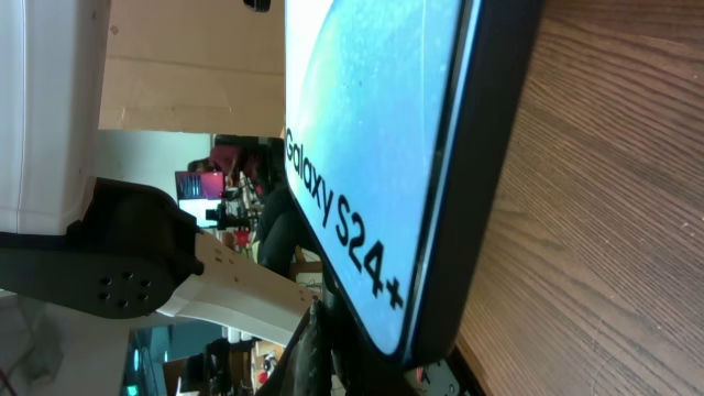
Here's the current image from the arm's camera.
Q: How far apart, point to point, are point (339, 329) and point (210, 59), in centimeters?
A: ~79.0 centimeters.
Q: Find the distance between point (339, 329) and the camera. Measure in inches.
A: ~3.1 inches.
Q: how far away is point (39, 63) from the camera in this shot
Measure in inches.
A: ~6.9 inches.
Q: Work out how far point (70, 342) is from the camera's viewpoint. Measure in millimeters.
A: ~3901 millimeters.
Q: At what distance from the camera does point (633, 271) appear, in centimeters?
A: ~25.4 centimeters.
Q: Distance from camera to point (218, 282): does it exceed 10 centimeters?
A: Yes.
